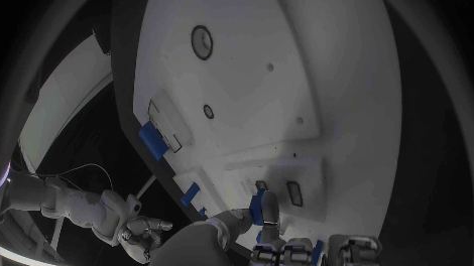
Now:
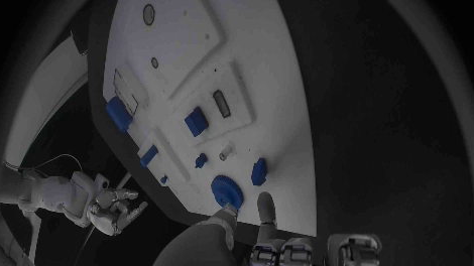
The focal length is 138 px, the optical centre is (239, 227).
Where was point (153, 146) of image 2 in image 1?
[195, 184]
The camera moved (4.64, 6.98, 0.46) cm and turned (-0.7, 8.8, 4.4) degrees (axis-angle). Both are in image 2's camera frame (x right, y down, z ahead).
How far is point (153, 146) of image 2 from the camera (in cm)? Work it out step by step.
Match in image 1: (195, 184)
Lens distortion: too large to triangulate
Depth by eye ≈ 22.2 cm
